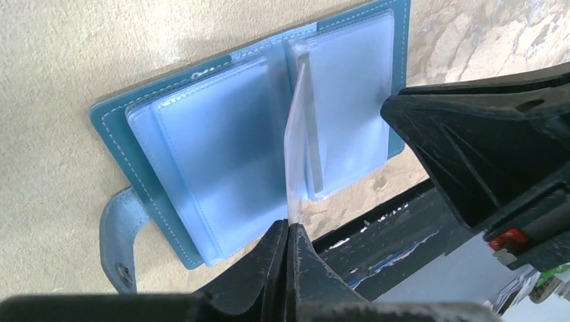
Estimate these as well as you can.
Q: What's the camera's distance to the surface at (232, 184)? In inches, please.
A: 7 inches
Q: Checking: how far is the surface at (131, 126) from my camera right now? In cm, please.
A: 13 centimeters
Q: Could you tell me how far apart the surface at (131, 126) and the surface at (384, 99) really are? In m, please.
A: 0.13 meters
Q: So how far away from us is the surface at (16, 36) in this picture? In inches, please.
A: 4 inches
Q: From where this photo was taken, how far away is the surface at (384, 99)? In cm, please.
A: 19 centimeters
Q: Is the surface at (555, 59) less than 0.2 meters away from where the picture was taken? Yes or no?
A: no
